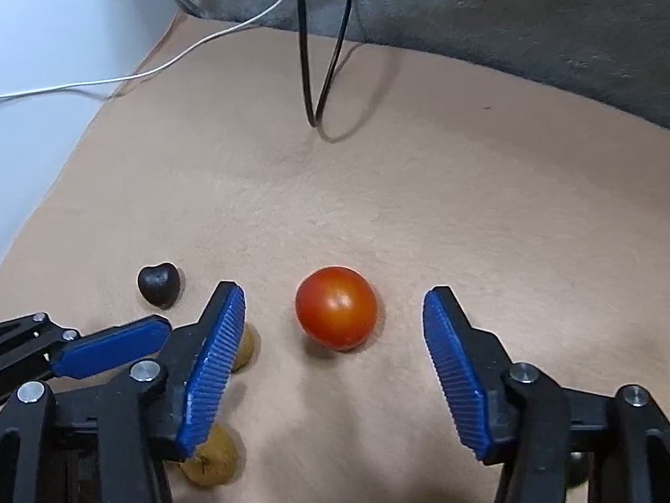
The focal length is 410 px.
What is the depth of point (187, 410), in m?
0.065
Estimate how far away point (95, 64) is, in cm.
32.2
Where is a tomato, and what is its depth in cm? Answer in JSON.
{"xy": [335, 299], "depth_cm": 14.4}
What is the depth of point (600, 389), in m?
0.109
